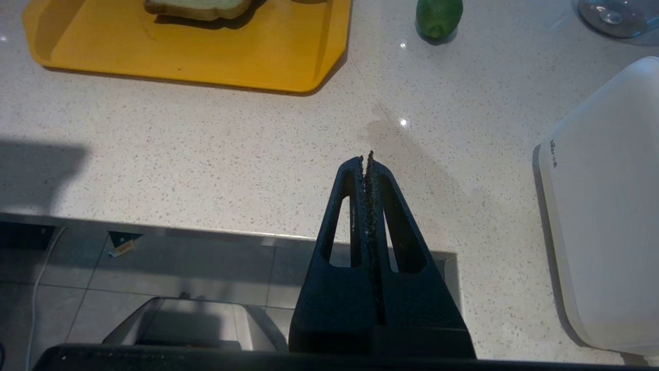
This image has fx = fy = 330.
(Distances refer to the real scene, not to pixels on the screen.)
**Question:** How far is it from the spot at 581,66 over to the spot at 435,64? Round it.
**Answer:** About 0.21 m

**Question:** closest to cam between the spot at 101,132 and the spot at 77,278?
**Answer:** The spot at 101,132

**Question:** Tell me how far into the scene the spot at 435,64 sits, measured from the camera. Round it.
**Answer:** About 0.45 m

